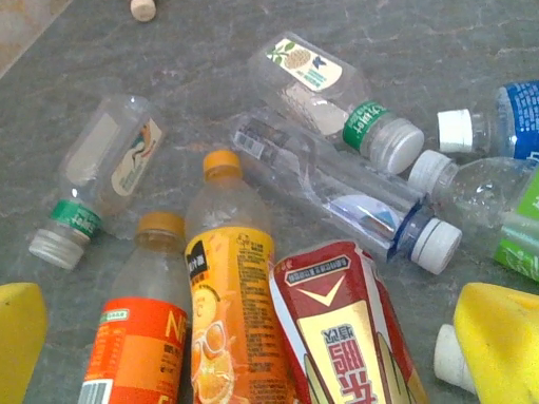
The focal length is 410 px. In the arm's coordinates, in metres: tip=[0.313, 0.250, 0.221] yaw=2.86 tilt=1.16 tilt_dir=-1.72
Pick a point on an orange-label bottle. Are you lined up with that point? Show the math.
Orange-label bottle: pixel (137, 350)
Going straight down, the gripper lands at: (338, 394)
Error right in the picture ≈ -0.117 m
Error up in the picture ≈ 0.029 m
Picture right, in the arm's axes = (cos(yaw), sin(yaw)) = (cos(2.86), sin(2.86)) = (-0.961, 0.278)
Picture up, in the arm's axes = (-sin(yaw), cos(yaw)) = (-0.278, -0.961)
Move = error right * picture right + error up * picture up = -0.117 * (-0.961, 0.278) + 0.029 * (-0.278, -0.961) = (0.104, -0.060) m
New position = tip + move = (0.313, 0.250) + (0.104, -0.060) = (0.417, 0.190) m
Length of the move = sqrt(0.104^2 + (-0.060)^2) = 0.120 m
Lined up (within 0.02 m)? 0.120 >= 0.02, so no
